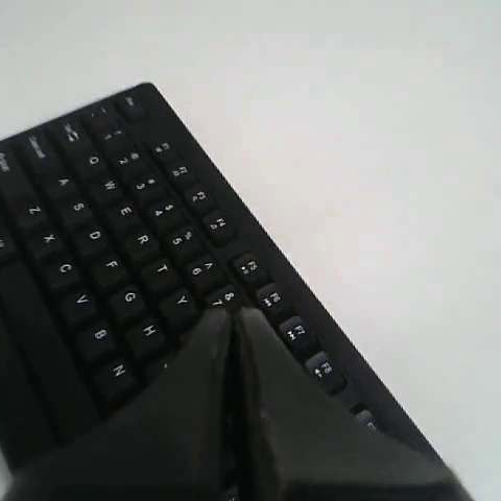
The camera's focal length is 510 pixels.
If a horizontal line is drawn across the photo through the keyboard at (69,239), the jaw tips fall below it.
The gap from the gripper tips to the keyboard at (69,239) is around 0.152m.
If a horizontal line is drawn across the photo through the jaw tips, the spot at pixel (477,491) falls below it.
